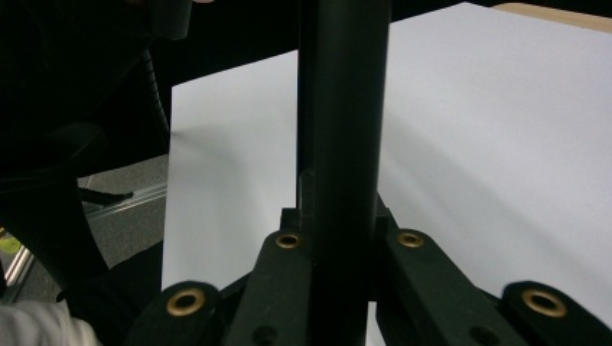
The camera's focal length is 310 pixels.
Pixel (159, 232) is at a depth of 46.3 inches.
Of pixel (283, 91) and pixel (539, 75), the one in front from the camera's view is pixel (539, 75).
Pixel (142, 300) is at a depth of 12.3 inches.
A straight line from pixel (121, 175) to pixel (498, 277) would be 66.2 inches long.
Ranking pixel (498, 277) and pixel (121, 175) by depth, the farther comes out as pixel (121, 175).
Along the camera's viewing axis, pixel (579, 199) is 7.5 inches out.
